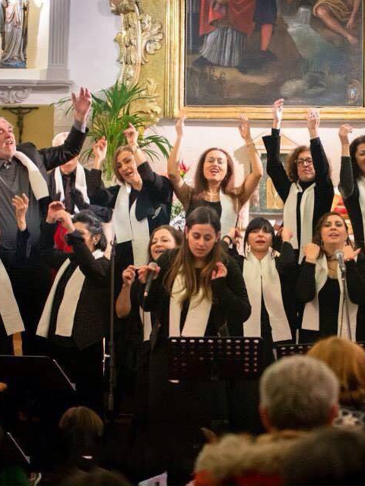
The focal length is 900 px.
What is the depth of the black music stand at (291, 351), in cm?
495.3
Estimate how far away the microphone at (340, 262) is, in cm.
655.1
